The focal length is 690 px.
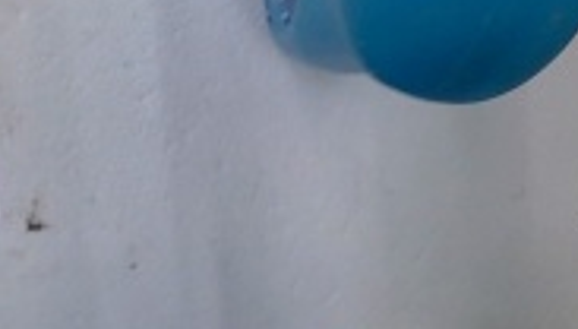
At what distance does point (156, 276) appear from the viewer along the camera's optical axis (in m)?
0.28

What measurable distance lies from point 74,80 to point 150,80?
0.098 feet

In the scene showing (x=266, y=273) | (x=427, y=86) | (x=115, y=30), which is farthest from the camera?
(x=266, y=273)

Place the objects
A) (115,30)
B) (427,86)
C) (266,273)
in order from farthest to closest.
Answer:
1. (266,273)
2. (115,30)
3. (427,86)

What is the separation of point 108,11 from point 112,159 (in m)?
0.06

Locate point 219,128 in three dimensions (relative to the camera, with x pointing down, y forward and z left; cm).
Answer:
(-1.5, 27.2, 2.8)

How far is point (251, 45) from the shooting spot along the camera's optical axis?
0.878ft

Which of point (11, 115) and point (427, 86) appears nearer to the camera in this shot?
point (427, 86)

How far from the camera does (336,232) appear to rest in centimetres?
28.6

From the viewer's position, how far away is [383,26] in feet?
0.40

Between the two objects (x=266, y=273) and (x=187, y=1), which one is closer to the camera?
(x=187, y=1)

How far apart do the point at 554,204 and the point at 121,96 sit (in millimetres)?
182

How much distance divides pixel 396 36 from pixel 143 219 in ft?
0.58

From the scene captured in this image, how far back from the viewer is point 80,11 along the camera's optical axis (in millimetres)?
257

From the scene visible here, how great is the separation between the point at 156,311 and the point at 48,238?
0.171ft

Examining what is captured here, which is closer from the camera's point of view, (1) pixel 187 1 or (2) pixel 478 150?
(1) pixel 187 1

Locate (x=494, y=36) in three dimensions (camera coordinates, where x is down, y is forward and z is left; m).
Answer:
(-0.022, 0.116, -0.034)

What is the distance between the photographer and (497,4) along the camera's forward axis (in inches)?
4.37

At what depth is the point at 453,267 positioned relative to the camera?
29.4 cm

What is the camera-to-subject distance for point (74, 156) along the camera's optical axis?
0.27 meters

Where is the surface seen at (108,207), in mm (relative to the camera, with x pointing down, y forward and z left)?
(17, 273, 72)

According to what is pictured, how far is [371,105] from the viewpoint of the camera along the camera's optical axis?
0.28 meters

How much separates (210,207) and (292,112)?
50 mm
